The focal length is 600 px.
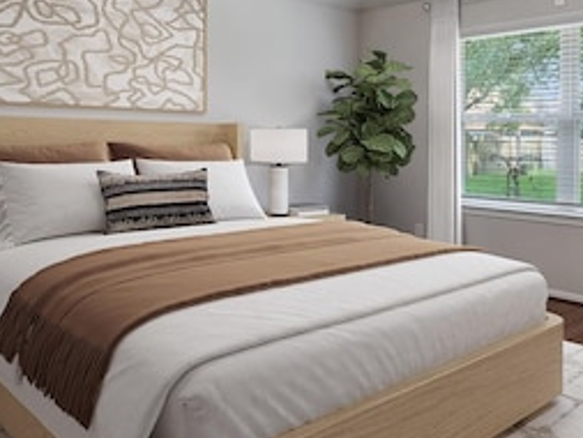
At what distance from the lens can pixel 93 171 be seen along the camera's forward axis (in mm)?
2956

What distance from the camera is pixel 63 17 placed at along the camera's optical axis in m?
3.37

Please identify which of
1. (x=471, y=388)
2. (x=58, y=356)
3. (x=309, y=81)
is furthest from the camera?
(x=309, y=81)

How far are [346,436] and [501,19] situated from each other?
12.3 ft

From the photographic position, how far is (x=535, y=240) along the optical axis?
4.55 metres

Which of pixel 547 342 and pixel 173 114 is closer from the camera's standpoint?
pixel 547 342

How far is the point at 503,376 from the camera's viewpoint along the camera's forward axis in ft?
7.60

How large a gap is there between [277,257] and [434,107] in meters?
2.97

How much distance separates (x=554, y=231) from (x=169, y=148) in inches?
109

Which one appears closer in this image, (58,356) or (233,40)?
(58,356)

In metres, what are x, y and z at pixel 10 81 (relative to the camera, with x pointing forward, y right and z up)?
(3.22, -1.63, 0.80)

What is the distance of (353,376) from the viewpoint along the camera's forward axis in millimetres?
1765

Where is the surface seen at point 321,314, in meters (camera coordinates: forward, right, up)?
(1.81, 0.08, -0.26)

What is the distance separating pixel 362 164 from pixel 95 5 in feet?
7.74

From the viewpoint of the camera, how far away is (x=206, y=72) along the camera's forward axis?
4187mm

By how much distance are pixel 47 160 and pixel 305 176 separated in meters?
2.52

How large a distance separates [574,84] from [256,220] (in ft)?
8.56

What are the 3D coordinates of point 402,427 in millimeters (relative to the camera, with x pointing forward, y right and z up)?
(1897, 311, -597)

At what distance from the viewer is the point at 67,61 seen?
135 inches

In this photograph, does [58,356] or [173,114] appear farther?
[173,114]

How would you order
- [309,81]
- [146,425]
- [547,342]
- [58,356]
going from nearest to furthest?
[146,425] < [58,356] < [547,342] < [309,81]

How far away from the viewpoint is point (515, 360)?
2.37 m

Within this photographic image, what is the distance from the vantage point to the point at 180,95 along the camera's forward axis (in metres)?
4.04
